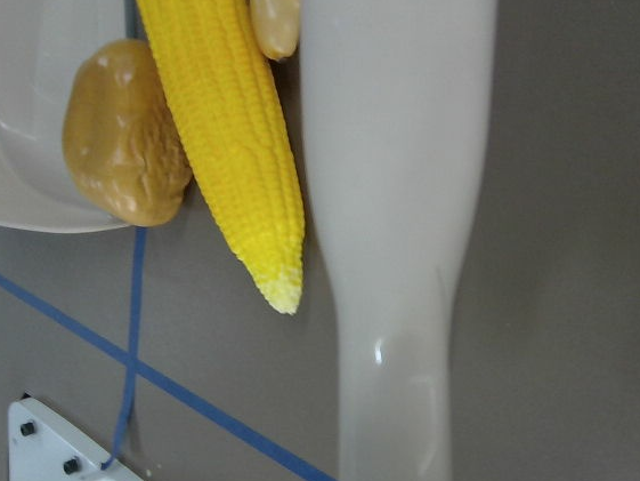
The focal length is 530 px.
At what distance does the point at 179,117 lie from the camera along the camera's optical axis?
0.23 metres

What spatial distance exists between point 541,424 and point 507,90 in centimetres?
12.8

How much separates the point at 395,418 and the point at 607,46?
0.14 m

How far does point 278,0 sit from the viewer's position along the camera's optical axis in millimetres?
217

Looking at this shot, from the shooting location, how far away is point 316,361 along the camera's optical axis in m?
0.26

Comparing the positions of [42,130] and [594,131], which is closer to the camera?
[594,131]

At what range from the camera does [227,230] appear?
0.23 metres

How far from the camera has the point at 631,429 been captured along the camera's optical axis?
183mm

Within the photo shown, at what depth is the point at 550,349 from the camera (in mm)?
196

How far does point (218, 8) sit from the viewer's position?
22.4cm

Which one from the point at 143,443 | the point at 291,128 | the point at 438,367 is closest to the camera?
the point at 438,367

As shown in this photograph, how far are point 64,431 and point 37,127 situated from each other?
0.22 m

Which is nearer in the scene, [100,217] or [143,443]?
[100,217]

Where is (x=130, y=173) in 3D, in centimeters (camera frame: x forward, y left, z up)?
(25.8, 9.1, 3.2)

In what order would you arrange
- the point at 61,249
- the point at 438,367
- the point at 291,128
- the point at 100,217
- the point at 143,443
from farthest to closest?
the point at 61,249 > the point at 143,443 > the point at 100,217 > the point at 291,128 > the point at 438,367

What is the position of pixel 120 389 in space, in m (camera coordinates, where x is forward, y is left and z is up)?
(0.366, 0.137, -0.102)

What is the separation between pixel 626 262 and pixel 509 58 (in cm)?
8.4

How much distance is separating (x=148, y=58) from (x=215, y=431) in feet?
0.68

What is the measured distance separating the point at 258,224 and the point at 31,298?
288 millimetres

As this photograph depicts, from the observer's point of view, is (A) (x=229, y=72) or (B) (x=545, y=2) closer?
(B) (x=545, y=2)

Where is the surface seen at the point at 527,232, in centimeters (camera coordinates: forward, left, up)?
(19.6, -7.8, 0.3)

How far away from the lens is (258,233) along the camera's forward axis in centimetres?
22.5

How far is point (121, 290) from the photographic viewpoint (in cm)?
35.1
